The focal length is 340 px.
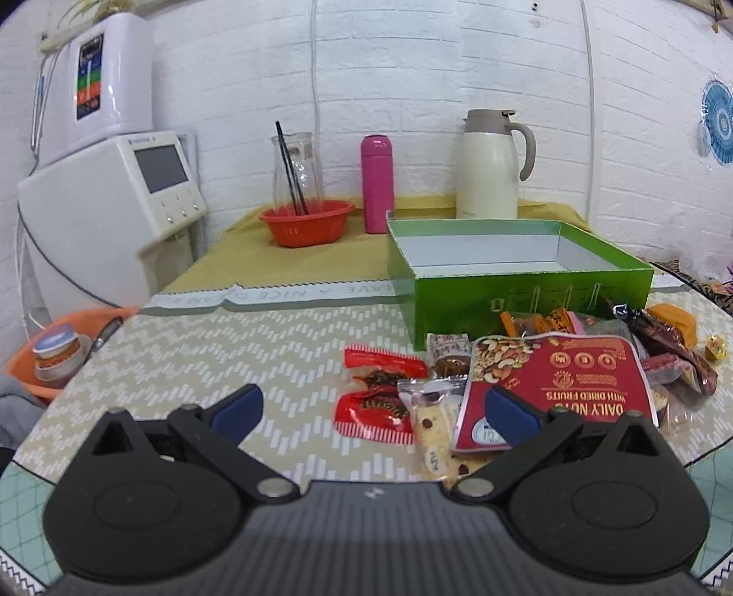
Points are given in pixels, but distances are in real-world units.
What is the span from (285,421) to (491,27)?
0.849 meters

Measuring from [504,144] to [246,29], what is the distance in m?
0.625

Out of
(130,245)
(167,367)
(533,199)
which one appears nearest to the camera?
(167,367)

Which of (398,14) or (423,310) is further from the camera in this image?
(398,14)

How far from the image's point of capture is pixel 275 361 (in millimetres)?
290

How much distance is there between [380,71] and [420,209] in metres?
0.326

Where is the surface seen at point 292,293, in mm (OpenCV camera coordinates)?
(-108, -15, 422)

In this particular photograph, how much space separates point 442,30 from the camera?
56.1 cm

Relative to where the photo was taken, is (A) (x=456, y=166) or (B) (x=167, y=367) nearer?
(B) (x=167, y=367)

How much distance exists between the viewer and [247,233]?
703 mm

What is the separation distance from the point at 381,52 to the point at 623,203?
735 millimetres

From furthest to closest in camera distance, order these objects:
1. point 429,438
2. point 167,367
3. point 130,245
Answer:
point 130,245 → point 167,367 → point 429,438

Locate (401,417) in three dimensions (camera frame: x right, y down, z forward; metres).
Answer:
(0.016, 0.074, 0.215)

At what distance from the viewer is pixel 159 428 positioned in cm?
7.8

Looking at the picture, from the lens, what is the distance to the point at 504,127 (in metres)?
0.567

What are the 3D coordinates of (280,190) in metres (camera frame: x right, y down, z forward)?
(-0.181, -0.212, 0.590)

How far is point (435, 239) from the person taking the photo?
46.9 cm

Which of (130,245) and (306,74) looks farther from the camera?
(306,74)

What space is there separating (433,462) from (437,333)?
0.137 meters

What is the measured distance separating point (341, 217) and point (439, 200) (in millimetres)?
247

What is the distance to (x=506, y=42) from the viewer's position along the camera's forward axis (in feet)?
1.866

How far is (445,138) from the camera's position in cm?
67.8

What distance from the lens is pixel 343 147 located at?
2.243ft
